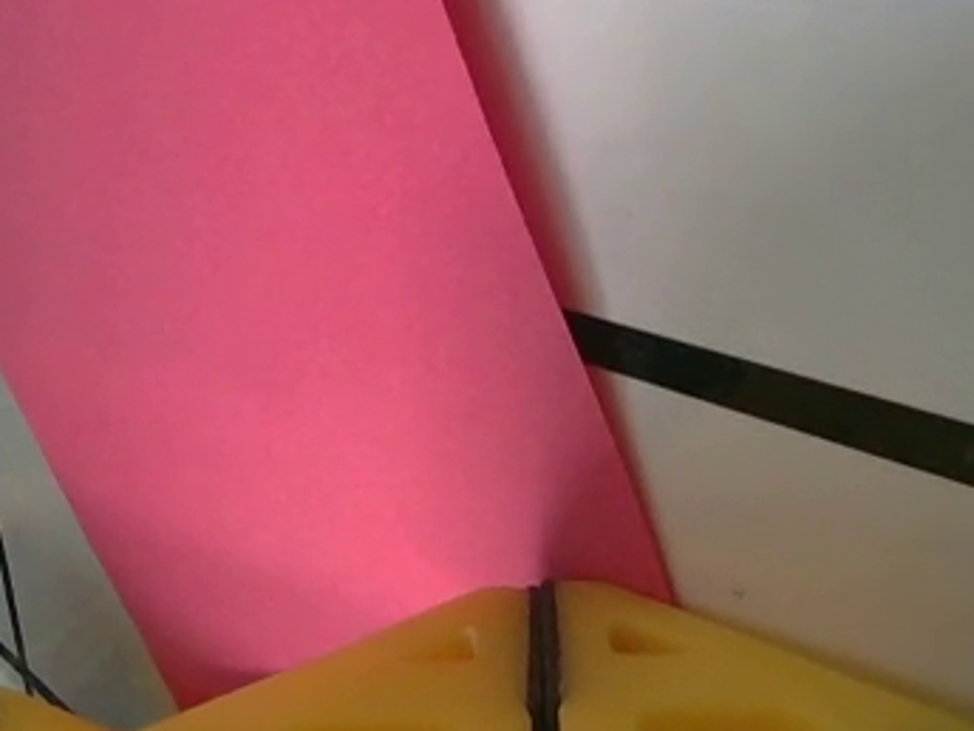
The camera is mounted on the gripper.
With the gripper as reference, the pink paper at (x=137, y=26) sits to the left.
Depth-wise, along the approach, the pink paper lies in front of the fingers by four centimetres.
